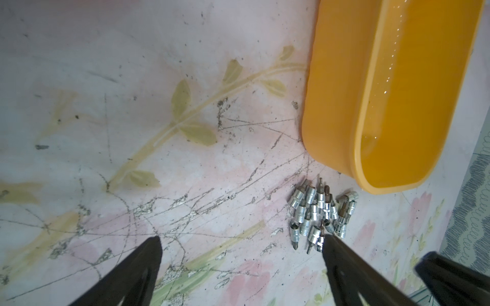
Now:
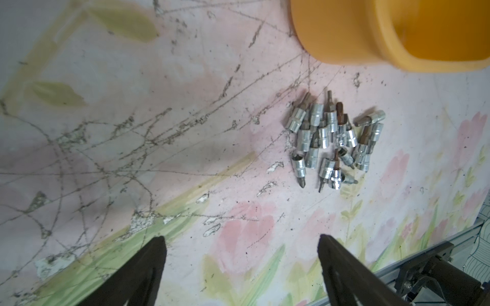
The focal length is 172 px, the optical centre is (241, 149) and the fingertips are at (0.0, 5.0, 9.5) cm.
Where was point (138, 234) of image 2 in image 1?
[166, 285]
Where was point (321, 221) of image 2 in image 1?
[306, 277]
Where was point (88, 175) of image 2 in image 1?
[146, 236]
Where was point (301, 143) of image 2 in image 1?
[297, 215]
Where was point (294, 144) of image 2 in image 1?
[292, 215]
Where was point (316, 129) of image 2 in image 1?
[309, 205]
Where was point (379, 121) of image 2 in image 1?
[354, 200]
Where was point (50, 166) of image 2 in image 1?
[122, 229]
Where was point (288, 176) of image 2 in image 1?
[285, 239]
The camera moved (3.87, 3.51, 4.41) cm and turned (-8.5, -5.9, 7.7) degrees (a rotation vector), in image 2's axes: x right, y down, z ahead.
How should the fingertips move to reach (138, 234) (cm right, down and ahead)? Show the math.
In image 1: (166, 285)
Lens distortion: small
Corrected for the turn = (166, 285) rotated by (8.5, 5.9, -7.7) degrees = (207, 251)
Disparity in x = 207 - 138 = 69 px
Pixels from centre = 207 - 241 = -34 px
Depth = (focal length · move right - pixels from centre · move ahead) / disparity = (172 · 3.87 - (-34) · 4.41) / 69 = (665.64 - (-149.94)) / 69 = 815.58 / 69 = 11.8 cm
Right of the camera ≈ -7.1 cm
Down from the camera ≈ 5.5 cm
From the fingertips = (right, down, depth) - fingertips = (-7.1, 5.5, 11.8) - (0.0, 5.0, 9.5) = (-7.1, 0.5, 2.3) cm
Between the fingers? no
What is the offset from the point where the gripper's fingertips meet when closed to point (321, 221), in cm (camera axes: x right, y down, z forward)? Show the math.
In image 1: (306, 277)
Lens distortion: small, but non-square pixels can throw off triangulation
Estimated depth ≈ 19.7 cm
Right of the camera ≈ 9.2 cm
Down from the camera ≈ 7.7 cm
From the fingertips = (right, down, depth) - fingertips = (9.2, 7.7, 19.7) - (0.0, 5.0, 9.5) = (9.2, 2.7, 10.2) cm
Between the fingers? no
